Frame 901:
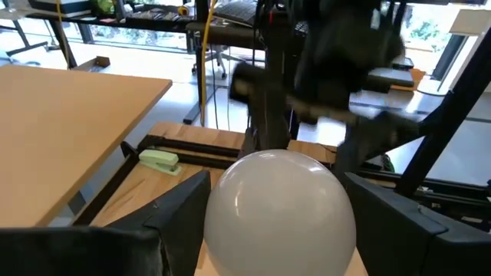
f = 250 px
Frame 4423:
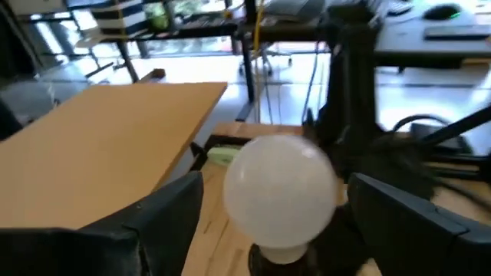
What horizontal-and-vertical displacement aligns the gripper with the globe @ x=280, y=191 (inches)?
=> 0.3 in to the right / 0.6 in down
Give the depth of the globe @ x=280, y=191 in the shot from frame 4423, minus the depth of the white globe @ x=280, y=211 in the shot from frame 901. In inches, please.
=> 2.0 in
